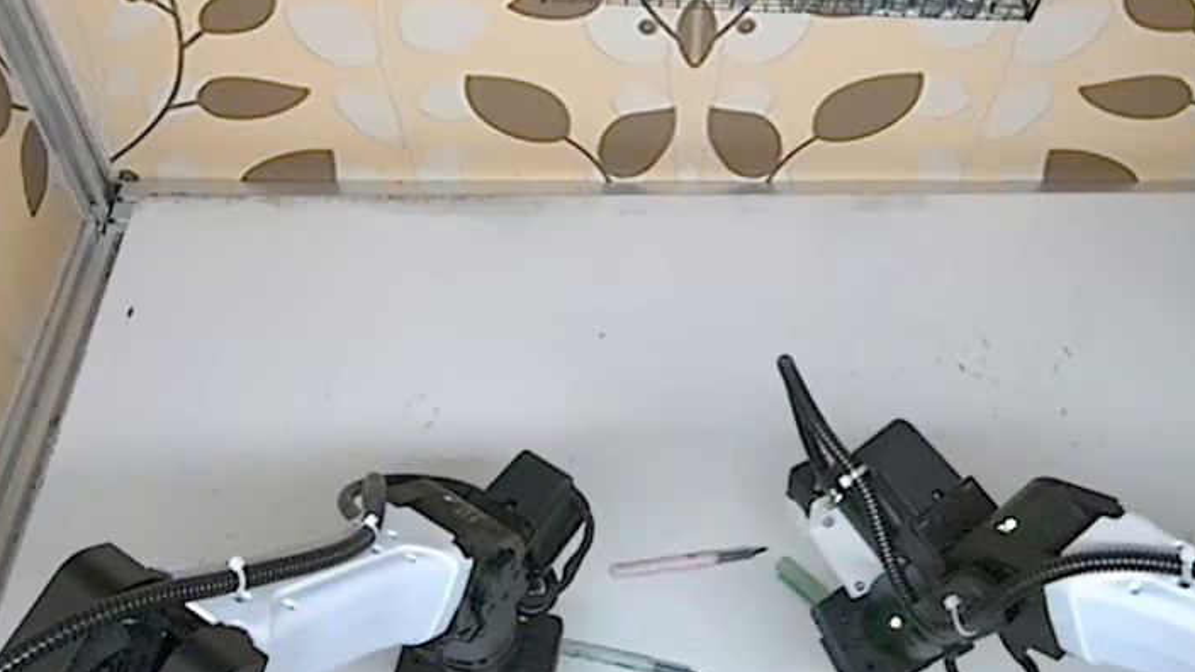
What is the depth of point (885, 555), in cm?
68.3
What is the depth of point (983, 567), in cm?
61.9
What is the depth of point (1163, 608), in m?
0.555
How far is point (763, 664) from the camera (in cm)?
90.5
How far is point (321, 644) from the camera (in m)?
0.557
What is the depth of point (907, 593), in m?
0.675
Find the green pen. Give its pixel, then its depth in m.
(625, 660), 0.913 m
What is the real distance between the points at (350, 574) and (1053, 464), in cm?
64.6
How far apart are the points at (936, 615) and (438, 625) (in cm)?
25.6
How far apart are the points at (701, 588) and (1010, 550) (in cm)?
37.3
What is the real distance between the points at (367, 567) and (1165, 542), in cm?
37.6
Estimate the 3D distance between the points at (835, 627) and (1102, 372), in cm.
45.0
